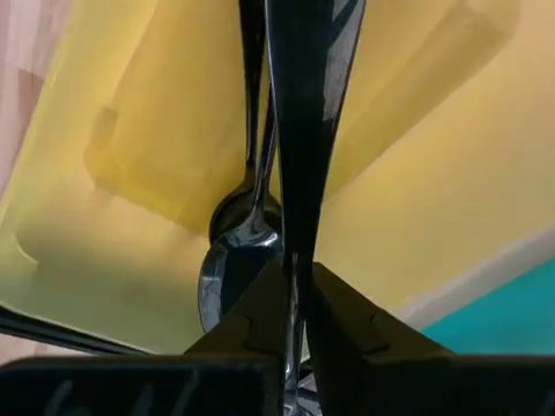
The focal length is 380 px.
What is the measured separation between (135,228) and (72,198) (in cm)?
3.4

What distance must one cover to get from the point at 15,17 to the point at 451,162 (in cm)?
18.6

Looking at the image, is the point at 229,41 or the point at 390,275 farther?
the point at 390,275

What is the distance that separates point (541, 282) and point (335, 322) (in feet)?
0.700

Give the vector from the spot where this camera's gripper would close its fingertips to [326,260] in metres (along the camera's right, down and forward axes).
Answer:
(0.024, 0.011, 0.112)

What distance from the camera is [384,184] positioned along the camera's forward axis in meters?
0.185

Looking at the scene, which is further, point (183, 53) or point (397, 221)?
point (397, 221)

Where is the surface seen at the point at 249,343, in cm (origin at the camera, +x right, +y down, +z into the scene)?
(-0.5, 2.2, 6.0)

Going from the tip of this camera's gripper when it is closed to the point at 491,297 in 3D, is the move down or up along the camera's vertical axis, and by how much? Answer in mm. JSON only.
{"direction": "down", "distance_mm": 38}

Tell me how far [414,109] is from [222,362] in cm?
14.9

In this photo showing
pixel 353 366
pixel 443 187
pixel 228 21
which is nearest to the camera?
pixel 353 366

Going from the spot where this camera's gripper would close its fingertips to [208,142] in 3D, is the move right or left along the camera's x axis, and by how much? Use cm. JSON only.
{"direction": "left", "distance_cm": 3.6}

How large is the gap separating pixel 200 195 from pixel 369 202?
8.5 cm

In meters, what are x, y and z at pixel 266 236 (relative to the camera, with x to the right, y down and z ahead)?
(-0.005, 0.012, 0.165)

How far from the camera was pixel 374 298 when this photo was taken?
0.251m

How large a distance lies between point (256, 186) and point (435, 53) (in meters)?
0.089

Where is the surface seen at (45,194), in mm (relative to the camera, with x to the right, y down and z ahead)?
(-113, -6, 176)

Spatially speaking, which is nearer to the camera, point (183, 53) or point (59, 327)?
point (183, 53)

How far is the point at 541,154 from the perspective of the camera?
0.579 ft

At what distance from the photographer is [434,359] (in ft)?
0.129

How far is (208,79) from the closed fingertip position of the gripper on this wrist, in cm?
8.5

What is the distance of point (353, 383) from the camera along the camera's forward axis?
0.203 feet

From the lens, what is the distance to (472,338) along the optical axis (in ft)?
0.811

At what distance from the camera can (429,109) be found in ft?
0.521

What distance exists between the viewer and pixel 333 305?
2.99 inches

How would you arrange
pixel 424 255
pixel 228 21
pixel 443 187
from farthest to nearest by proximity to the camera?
pixel 424 255
pixel 443 187
pixel 228 21

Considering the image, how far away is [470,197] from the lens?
0.634ft
